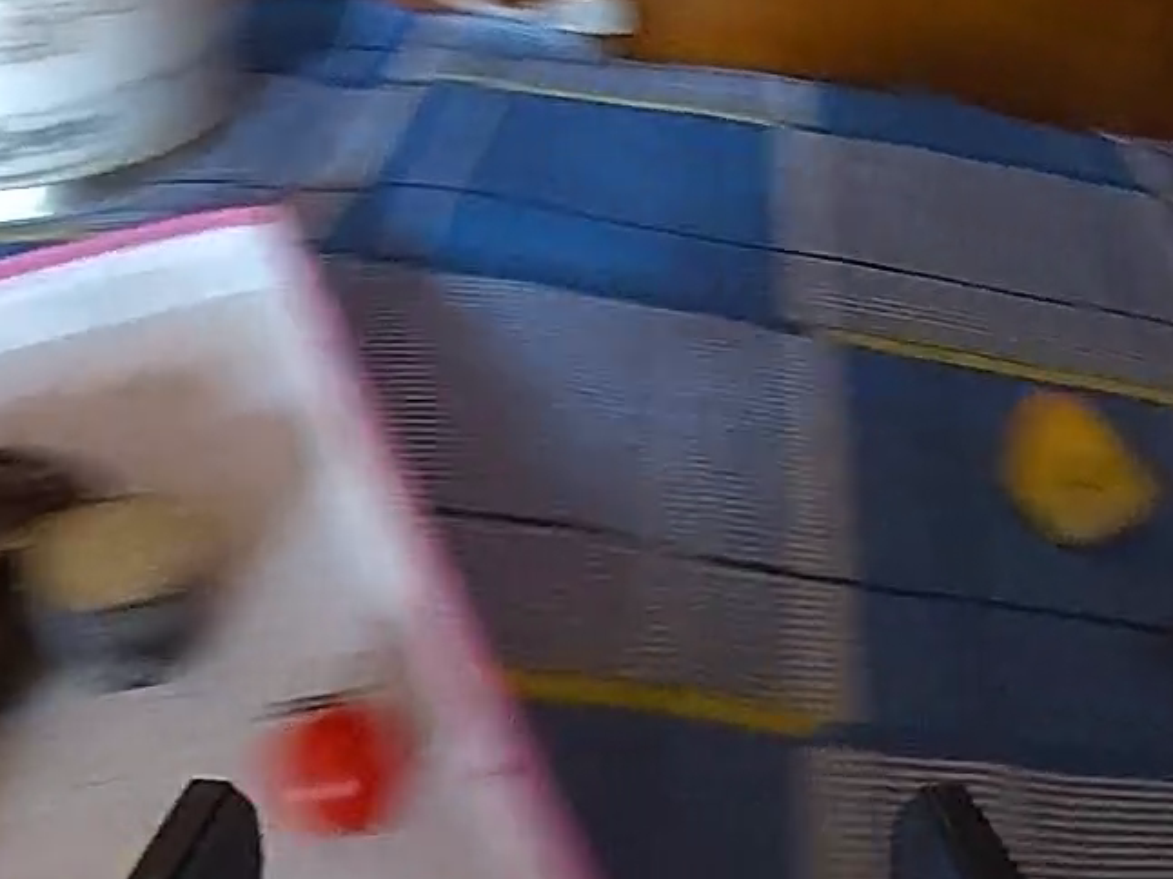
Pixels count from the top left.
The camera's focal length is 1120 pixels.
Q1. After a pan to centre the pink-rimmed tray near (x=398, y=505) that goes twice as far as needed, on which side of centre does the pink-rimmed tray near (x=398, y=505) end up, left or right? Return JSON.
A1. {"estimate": "right"}

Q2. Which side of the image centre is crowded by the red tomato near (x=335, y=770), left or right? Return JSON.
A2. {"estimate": "left"}

